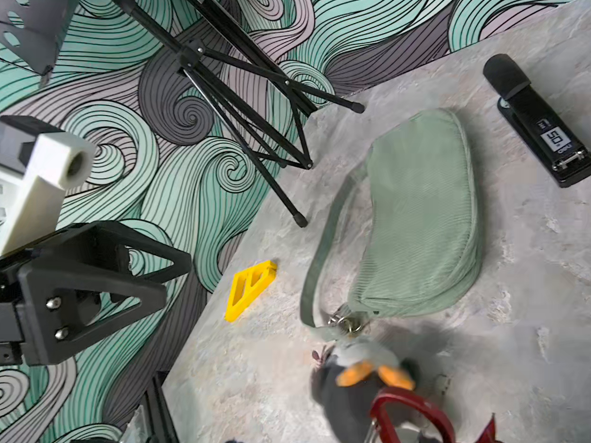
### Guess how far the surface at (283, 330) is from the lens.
approx. 44.4 cm

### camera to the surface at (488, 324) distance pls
approx. 24.8 cm

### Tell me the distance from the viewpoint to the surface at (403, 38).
approx. 54.4 cm

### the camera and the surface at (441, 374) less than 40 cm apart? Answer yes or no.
yes

